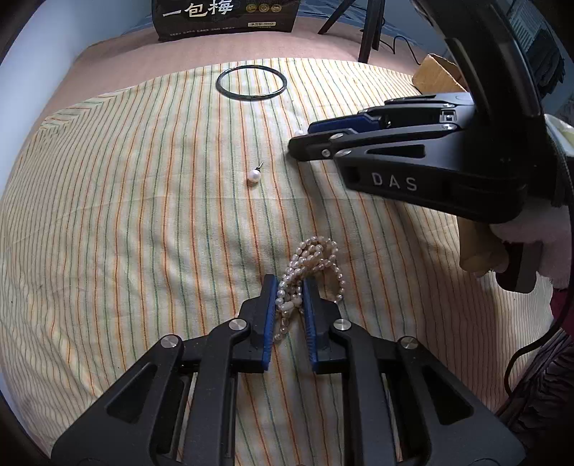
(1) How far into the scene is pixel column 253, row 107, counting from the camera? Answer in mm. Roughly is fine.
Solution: 168
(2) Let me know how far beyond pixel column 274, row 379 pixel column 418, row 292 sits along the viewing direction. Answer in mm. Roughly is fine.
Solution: 28
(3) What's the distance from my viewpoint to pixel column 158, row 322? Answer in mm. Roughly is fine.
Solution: 100
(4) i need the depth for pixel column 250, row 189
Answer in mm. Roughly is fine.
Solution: 138
